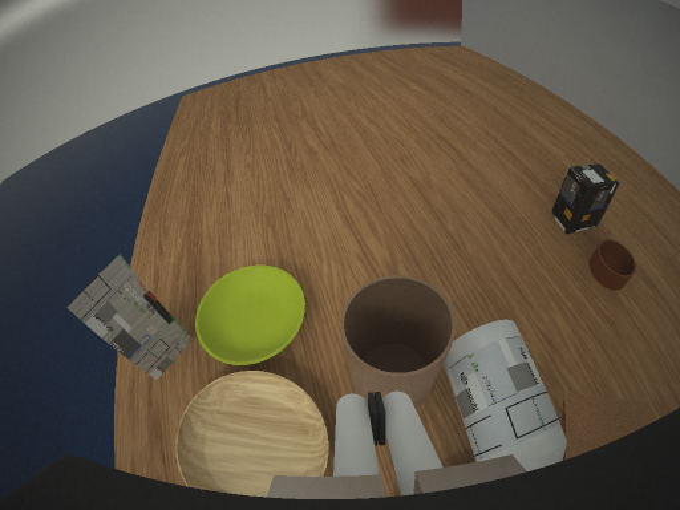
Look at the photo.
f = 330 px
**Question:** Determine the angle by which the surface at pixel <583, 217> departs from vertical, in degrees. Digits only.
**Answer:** 0

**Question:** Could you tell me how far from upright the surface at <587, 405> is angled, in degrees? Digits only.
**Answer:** 76

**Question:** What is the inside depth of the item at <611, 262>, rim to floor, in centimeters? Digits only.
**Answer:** 2.1

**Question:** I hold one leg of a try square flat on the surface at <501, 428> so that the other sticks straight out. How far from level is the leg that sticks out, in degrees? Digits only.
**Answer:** 54

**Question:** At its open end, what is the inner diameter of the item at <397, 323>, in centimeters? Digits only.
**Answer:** 6.3

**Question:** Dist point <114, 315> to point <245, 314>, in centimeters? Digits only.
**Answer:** 12.9

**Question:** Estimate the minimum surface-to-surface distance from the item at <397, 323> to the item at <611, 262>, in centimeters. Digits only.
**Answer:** 22.5

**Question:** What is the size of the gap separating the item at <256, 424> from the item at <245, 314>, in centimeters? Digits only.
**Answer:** 0.6

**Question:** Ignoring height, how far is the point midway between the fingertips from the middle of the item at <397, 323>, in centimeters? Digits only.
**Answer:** 6.3

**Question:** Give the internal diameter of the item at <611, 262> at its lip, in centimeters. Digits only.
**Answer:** 5.0

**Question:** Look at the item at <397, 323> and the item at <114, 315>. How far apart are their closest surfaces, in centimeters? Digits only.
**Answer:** 16.1

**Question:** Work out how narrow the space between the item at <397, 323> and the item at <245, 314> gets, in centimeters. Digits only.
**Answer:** 5.3

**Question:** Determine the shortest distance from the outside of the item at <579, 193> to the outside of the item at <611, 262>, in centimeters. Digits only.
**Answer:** 3.8

